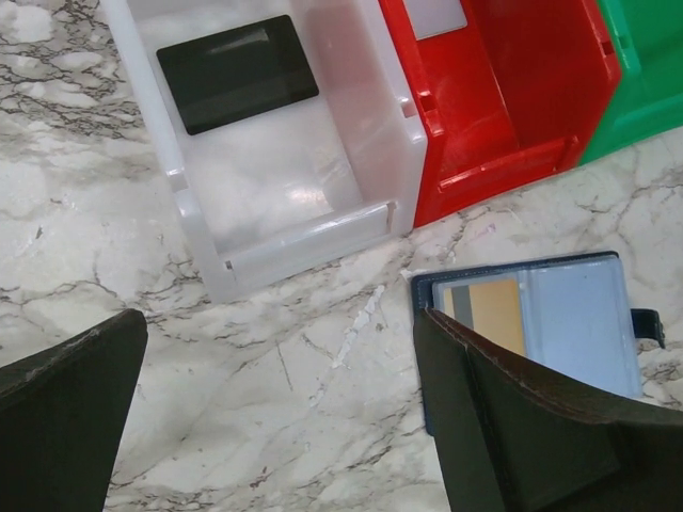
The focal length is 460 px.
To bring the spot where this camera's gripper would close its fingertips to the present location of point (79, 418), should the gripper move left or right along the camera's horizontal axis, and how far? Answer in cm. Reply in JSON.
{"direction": "left", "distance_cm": 3.9}

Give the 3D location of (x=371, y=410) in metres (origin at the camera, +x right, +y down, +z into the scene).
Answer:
(0.018, 0.096, 0.290)

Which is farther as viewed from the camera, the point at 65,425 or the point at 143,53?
the point at 143,53

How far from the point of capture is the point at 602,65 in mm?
256

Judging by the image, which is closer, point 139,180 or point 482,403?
point 482,403

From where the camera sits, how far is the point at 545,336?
31.5 centimetres

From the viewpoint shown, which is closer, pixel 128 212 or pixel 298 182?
pixel 128 212

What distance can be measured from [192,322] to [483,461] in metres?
0.200

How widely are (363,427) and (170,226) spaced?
169 millimetres

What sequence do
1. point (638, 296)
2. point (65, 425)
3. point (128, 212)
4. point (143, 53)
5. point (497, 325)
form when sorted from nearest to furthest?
point (65, 425) → point (143, 53) → point (128, 212) → point (497, 325) → point (638, 296)

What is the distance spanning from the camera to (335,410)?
28.3cm

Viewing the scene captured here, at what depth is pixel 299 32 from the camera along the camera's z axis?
0.284 m

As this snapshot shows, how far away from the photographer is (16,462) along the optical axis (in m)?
0.075

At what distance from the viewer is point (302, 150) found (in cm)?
28.2

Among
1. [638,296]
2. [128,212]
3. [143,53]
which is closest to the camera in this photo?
[143,53]

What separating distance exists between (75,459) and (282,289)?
0.184 meters

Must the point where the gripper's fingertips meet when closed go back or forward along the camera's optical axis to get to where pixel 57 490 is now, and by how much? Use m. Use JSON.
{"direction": "back", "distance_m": 0.060}

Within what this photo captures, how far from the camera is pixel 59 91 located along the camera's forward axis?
246 millimetres

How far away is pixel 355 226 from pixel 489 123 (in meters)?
0.138

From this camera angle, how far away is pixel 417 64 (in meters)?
0.220

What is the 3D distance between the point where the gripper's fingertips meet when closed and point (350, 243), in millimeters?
115

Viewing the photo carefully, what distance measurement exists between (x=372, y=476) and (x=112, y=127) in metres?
0.261

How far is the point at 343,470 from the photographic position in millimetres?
283

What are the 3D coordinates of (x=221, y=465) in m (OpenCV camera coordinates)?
(-0.070, 0.122, 0.262)

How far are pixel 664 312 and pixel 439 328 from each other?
0.315 meters

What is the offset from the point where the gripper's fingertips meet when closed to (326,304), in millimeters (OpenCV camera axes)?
(9, 9, 137)

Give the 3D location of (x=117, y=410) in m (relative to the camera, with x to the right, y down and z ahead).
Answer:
(-0.060, 0.042, 0.119)
